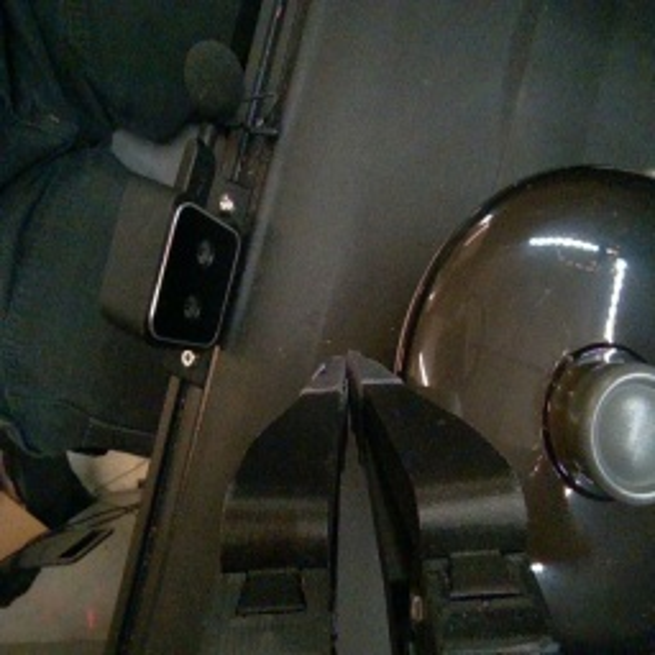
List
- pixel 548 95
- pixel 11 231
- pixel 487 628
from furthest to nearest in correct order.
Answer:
pixel 11 231 > pixel 548 95 > pixel 487 628

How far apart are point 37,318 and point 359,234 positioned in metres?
0.31

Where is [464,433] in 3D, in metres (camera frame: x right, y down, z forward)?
(0.029, 0.018, 0.087)

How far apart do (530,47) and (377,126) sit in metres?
0.07

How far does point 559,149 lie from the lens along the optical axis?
17.4 cm

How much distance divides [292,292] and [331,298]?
0.02 m

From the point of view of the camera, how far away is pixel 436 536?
0.231ft

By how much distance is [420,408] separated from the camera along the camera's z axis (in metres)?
0.10

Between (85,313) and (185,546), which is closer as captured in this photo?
(185,546)

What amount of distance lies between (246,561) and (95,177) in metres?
0.37

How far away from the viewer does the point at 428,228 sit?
0.19 meters

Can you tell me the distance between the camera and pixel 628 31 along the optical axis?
0.17 metres

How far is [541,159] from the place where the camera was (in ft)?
0.57

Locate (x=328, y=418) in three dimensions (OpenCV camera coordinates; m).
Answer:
(0.000, 0.017, 0.099)

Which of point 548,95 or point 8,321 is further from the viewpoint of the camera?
point 8,321

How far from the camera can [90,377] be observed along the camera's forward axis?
1.152ft

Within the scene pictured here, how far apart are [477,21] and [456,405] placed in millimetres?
133

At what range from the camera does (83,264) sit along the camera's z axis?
34.6cm

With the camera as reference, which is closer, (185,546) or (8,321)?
(185,546)

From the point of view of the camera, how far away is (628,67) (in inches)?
6.61

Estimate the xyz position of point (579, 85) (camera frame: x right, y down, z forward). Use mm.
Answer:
(108, -78, 172)

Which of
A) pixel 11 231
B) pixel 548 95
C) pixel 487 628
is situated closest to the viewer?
pixel 487 628

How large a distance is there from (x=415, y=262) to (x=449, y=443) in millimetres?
113
